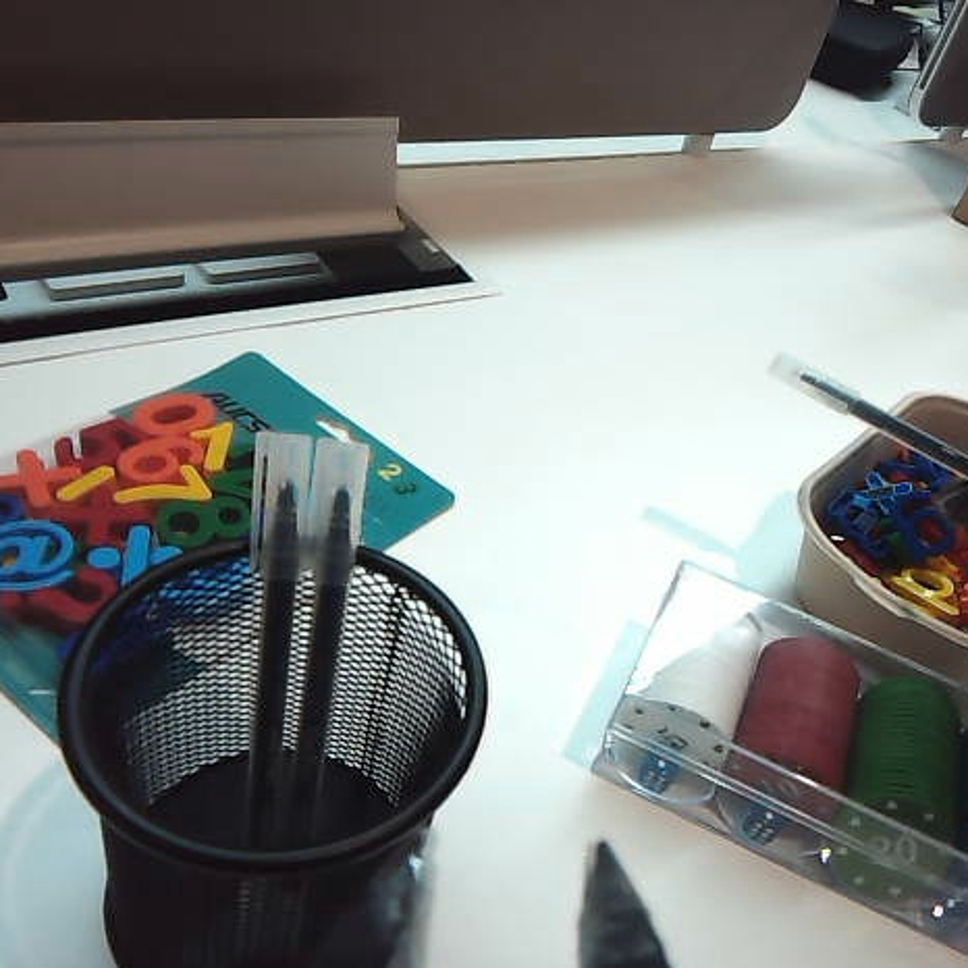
Still short of the pen container near x=273, y=750 after the jaws advance 20 cm straight ahead? True or false? Answer: False
Which way is the pen container near x=273, y=750 from the fingertips, left or right, and how far? Tell me briefly. Answer: Approximately 7.3 cm to the left.
